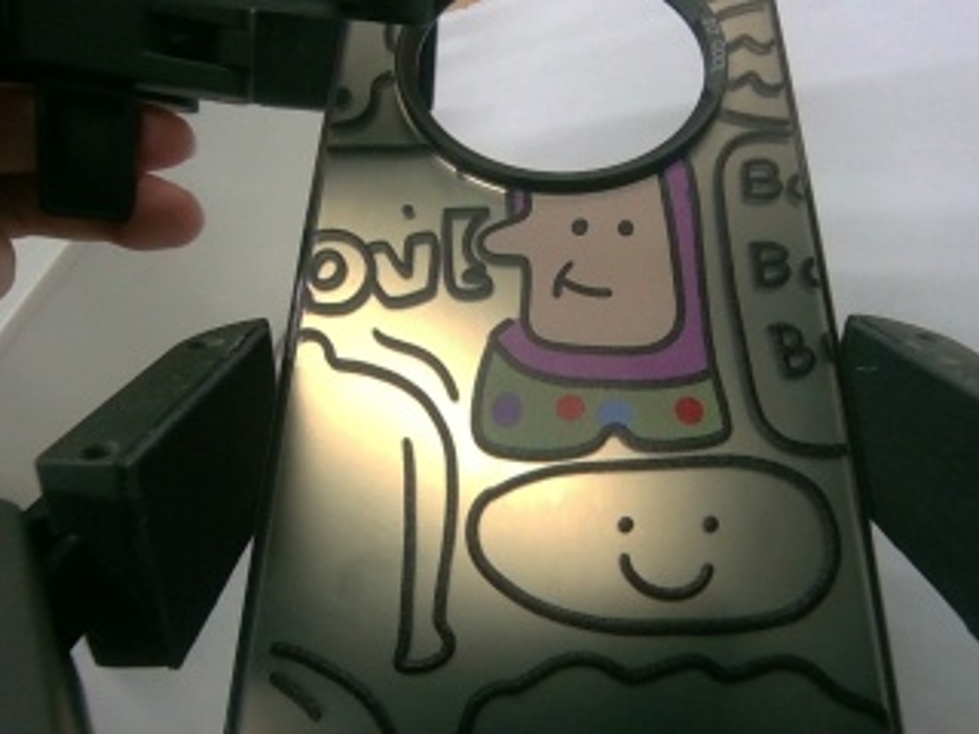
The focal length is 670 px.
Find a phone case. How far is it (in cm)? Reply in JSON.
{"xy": [564, 555], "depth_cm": 7.5}
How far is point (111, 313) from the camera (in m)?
0.241
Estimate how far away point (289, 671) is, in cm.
7.5
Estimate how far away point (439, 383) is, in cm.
7.9
